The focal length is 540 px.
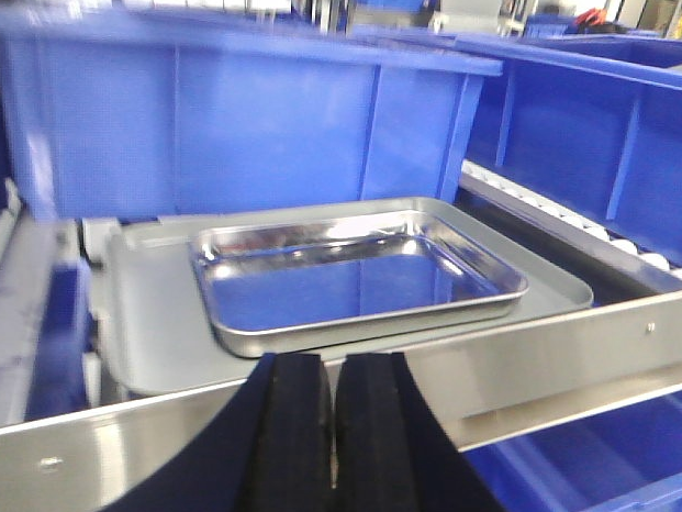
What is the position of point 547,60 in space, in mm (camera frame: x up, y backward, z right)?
(209, -584, 221)

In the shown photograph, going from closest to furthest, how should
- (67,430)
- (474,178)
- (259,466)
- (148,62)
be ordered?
(259,466), (67,430), (148,62), (474,178)

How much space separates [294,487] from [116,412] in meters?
0.209

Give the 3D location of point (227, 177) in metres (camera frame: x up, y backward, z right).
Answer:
(0.074, -0.509, -0.106)

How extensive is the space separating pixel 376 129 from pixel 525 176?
248mm

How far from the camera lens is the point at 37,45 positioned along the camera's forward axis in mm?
406

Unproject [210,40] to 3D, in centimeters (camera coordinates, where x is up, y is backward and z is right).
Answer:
(18.5, -45.7, -11.2)

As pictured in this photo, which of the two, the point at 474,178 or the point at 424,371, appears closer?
the point at 424,371

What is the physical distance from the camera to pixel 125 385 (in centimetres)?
30.6

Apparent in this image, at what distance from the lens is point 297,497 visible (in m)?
0.073

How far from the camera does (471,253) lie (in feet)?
1.613

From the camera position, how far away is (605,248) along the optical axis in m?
0.546

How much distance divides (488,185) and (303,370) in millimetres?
621

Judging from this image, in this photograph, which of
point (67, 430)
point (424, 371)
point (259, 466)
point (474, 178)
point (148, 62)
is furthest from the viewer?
point (474, 178)

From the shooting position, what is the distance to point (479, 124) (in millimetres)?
760

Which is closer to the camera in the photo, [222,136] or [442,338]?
[442,338]

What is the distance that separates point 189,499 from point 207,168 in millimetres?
456

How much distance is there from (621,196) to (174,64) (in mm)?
477

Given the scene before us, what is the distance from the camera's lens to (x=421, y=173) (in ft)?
2.017

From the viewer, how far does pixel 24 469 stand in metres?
0.250

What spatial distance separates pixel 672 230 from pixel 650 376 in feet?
0.587

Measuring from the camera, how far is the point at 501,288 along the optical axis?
44.6cm

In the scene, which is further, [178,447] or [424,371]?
[424,371]
